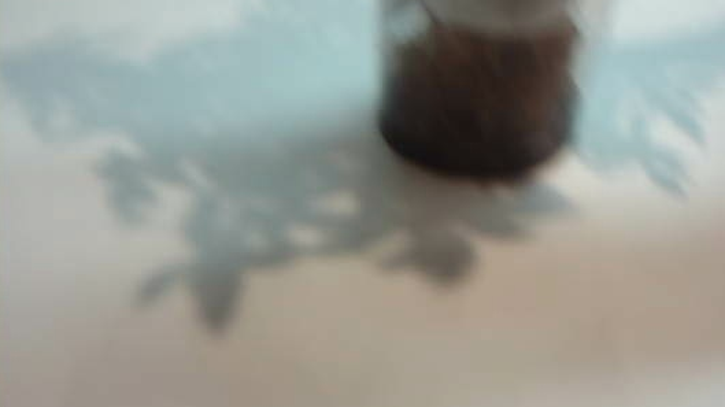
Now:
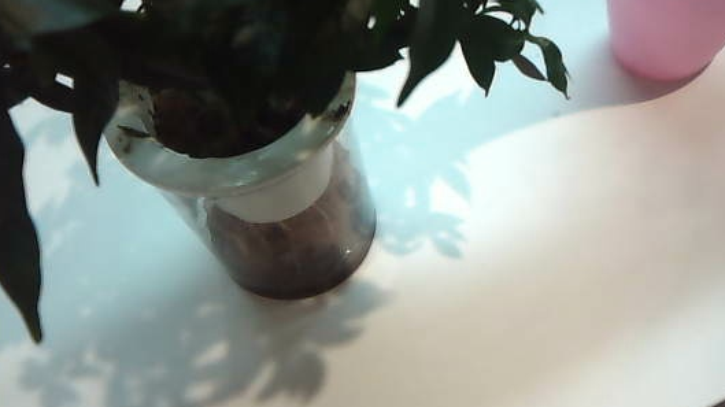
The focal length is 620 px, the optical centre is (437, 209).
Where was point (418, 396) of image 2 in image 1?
[600, 330]
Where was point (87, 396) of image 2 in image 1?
[166, 203]
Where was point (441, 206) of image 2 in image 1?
[664, 140]
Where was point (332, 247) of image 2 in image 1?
[533, 102]
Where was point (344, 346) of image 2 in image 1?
[507, 243]
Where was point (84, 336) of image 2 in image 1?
[190, 145]
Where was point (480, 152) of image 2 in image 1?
[719, 100]
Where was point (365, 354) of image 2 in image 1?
[532, 259]
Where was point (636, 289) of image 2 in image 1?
out of view
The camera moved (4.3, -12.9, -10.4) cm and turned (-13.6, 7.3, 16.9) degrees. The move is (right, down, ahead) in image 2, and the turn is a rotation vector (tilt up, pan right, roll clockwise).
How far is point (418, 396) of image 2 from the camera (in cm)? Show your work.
Match in image 1: (600, 330)
Lens distortion: small
With the camera's turn undone = (600, 330) rotated by (13.6, -7.3, -16.9) degrees = (523, 143)
Disparity in y = 143 - 396 = -253 px
Pixels from centre = 143 - 209 = -66 px
Depth = (focal length · move down - pixels from centre · move ahead) / disparity = (620 · (-12.9) - (-66) · (-10.4)) / (-253) = (-7998 - 686.4) / (-253) = -8684.4 / (-253) = 34.3 cm
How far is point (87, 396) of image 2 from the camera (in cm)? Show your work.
Match in image 1: (166, 203)
Lens distortion: small
With the camera's turn undone = (166, 203) rotated by (13.6, -7.3, -16.9) degrees = (50, 149)
Disparity in y = 149 - 396 = -247 px
Pixels from centre = 149 - 209 = -60 px
Depth = (focal length · move down - pixels from centre · move ahead) / disparity = (620 · (-12.9) - (-60) · (-10.4)) / (-247) = (-7998 - 624) / (-247) = -8622 / (-247) = 34.9 cm
